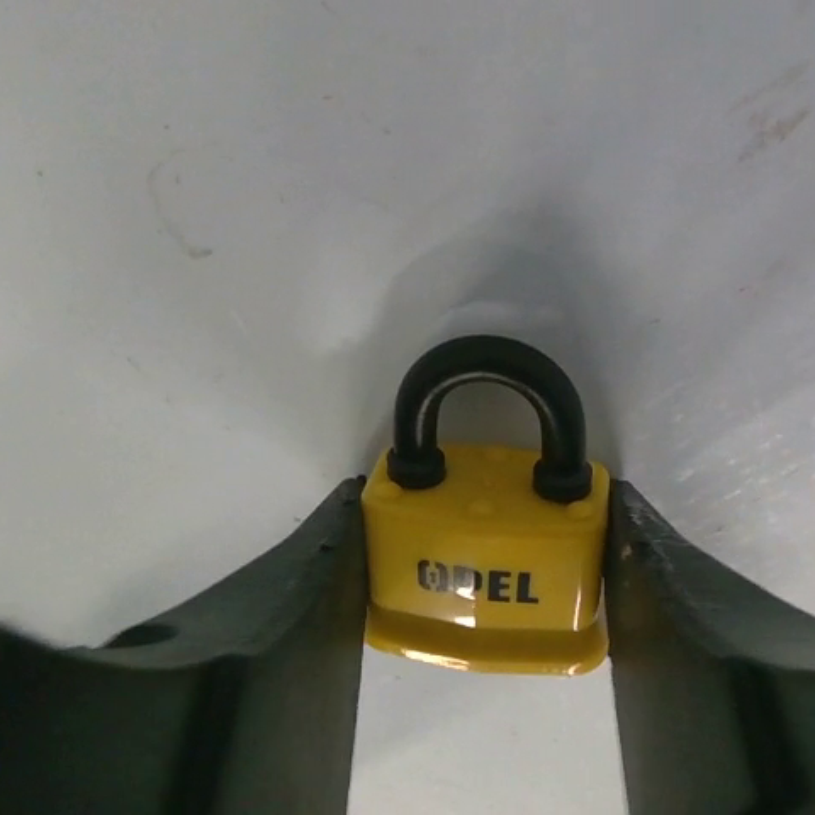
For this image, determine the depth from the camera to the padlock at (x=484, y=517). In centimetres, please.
From the viewpoint of this photo, the padlock at (x=484, y=517) is 12.4 centimetres away.

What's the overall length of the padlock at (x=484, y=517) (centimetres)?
Taking its longest dimension, the padlock at (x=484, y=517) measures about 6.0 centimetres.

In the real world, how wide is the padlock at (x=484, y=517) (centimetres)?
The real-world width of the padlock at (x=484, y=517) is close to 4.2 centimetres.

